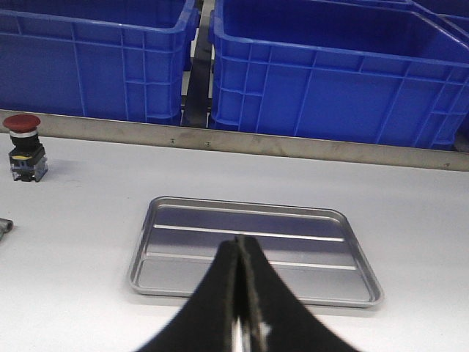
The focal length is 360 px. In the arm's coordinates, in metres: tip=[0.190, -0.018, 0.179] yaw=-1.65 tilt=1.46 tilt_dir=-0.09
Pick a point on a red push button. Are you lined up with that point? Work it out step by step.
Red push button: pixel (22, 147)
Spot straight below the gripper: below the image
Gap right in the image: about -0.247 m
Gap up in the image: about 0.306 m
Image right, in the arm's axes = (cos(yaw), sin(yaw)) = (cos(-1.65), sin(-1.65)) = (-0.079, -0.997)
Image up, in the arm's axes = (-sin(yaw), cos(yaw)) = (0.997, -0.079)
Move = gap right * image right + gap up * image up = -0.247 * (-0.079, -0.997) + 0.306 * (0.997, -0.079) = (0.325, 0.222) m
New position = tip + move = (0.190, -0.018) + (0.325, 0.222) = (0.515, 0.204) m
Length of the move = sqrt(0.325^2 + 0.222^2) = 0.394 m
Lined up (within 0.02 m)? 0.394 >= 0.02, so no
